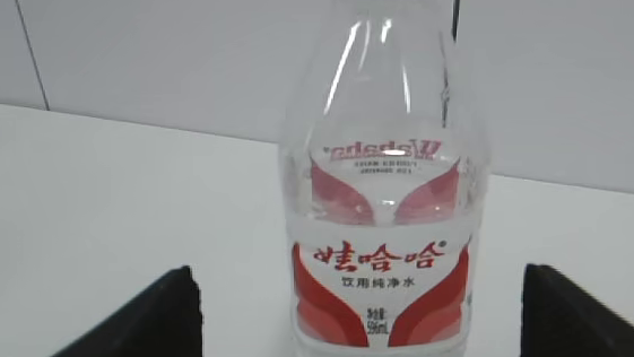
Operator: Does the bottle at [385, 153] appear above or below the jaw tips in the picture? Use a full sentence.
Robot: The bottle at [385, 153] appears above the jaw tips in the picture.
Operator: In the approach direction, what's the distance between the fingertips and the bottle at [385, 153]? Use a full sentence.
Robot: Projected onto the approach axis, the distance from the fingertips to the bottle at [385, 153] comes to 3.9 centimetres.
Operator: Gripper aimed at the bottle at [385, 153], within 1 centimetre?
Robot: no
